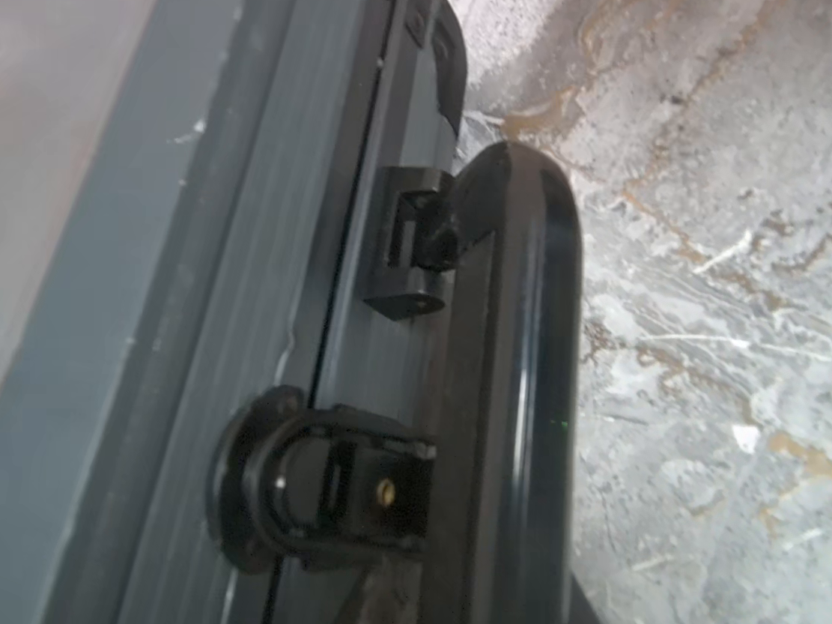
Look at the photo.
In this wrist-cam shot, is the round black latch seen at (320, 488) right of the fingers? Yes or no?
no
